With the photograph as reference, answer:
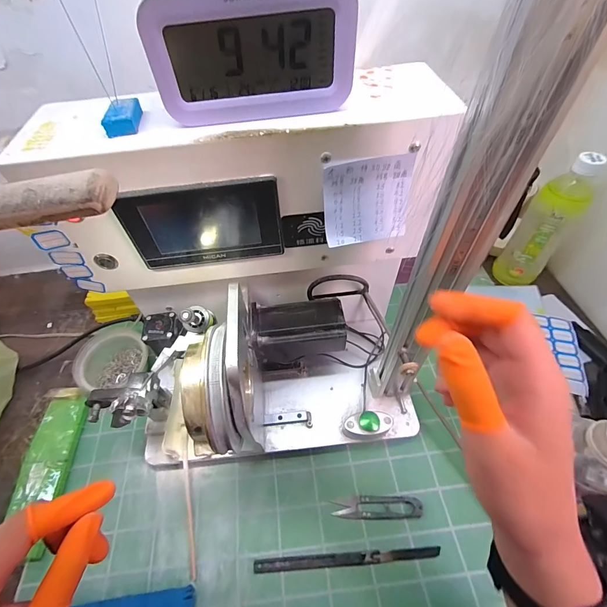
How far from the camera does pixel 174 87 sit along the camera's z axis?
21.7cm

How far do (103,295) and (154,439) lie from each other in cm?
26.7

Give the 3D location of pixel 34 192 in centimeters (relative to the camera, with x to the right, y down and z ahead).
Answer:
(-12.5, -5.2, 14.3)

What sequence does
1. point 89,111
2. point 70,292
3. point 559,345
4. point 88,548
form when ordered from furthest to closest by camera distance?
point 70,292
point 559,345
point 89,111
point 88,548

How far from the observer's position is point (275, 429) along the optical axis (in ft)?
1.383

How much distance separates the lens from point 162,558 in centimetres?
36.7

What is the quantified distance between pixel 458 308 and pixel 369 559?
0.304 metres

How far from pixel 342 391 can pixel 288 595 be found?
0.721 feet

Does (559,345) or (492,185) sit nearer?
(492,185)

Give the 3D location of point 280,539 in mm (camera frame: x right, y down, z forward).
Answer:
(-27, 263, 374)

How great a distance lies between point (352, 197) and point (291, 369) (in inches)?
10.61

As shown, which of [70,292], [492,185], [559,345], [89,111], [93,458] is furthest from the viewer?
[70,292]

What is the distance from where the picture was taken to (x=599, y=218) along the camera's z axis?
49.6cm

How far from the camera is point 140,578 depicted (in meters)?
0.354

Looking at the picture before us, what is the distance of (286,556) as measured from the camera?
0.364 meters

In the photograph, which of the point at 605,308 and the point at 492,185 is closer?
the point at 492,185

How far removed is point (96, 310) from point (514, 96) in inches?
23.69

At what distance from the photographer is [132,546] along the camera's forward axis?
372 millimetres

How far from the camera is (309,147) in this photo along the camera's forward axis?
0.793 ft

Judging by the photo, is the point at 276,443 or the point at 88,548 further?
the point at 276,443

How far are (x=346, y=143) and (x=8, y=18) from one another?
16.83 inches

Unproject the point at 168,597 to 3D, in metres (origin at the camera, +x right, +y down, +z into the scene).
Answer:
(-0.136, 0.292, 0.330)

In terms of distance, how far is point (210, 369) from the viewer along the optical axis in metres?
0.275
